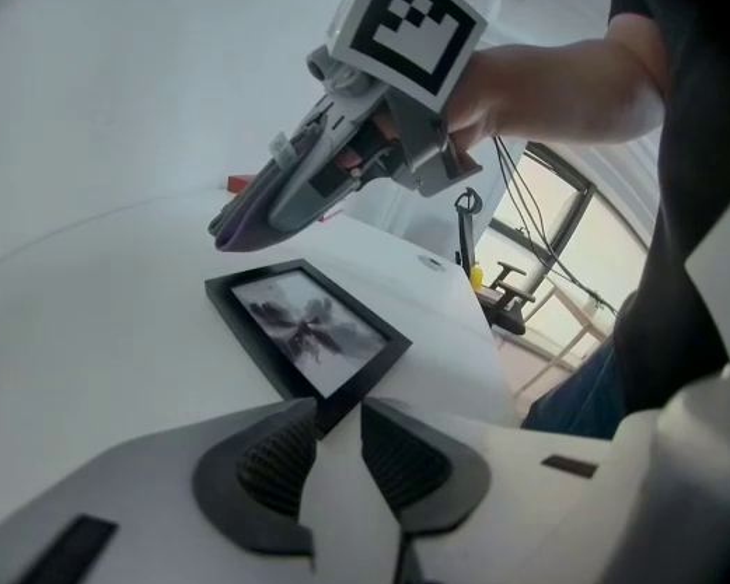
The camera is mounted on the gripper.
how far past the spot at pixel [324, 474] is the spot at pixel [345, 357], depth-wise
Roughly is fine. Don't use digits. six centimetres
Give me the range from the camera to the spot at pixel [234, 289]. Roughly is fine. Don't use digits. seventeen centimetres
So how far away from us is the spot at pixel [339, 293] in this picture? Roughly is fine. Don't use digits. twenty-one centimetres
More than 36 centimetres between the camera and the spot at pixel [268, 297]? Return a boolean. false
